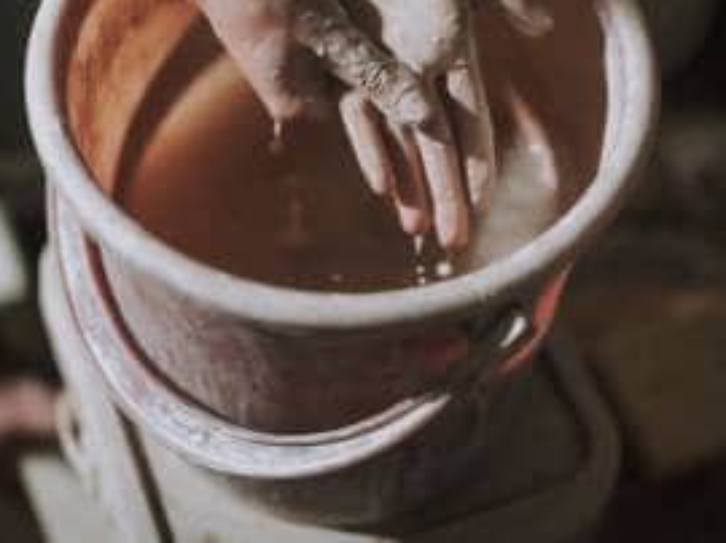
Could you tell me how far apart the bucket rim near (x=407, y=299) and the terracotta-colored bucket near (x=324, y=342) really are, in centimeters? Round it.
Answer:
5 centimeters
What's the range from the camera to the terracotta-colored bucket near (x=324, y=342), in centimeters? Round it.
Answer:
98 centimeters
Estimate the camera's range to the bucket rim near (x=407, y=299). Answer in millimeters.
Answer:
958 millimeters
